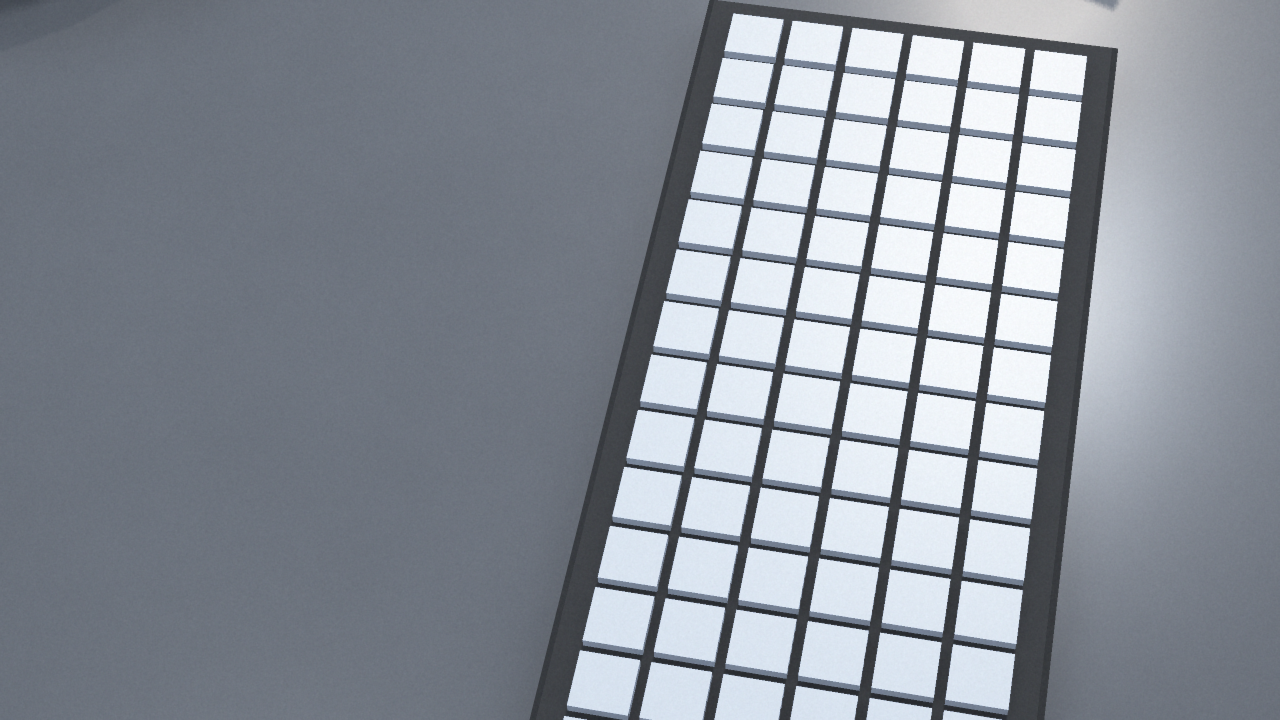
**Question:** Compute the depth of the spot at x=734, y=68 in camera coordinates. Give it in centimetres. No need to be exact. Reply in plain English.
**Answer:** The depth is 69 cm.

**Question:** Compute the norm of the vector from the keyboard at x=845, y=383 to the spot at x=41, y=18. Give it in centimetres. No need to be exact. Reply in plain English.
**Answer:** Looks like 30 cm.

**Question:** What's the range from the camera to the spot at x=724, y=135? Give it in centimetres. No need to be exact. Reply in plain English.
**Answer:** The spot at x=724, y=135 sits about 68 cm away.

**Question:** The keyboard at x=845, y=383 and the spot at x=41, y=18: which is further from the camera? Reply in plain English.
**Answer:** I think the spot at x=41, y=18.

